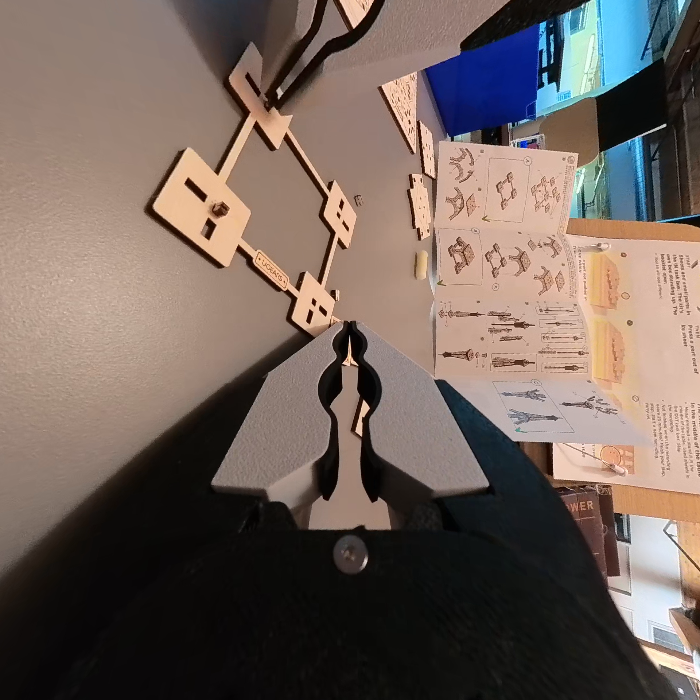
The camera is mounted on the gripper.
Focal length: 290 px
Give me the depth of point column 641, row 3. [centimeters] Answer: 442.8
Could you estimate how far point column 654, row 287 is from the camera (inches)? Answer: 13.7
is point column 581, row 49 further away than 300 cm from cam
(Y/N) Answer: Y.
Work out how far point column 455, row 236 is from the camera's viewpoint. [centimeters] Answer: 33.0
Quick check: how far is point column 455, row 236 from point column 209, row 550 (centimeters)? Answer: 35.4
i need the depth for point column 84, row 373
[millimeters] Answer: 68
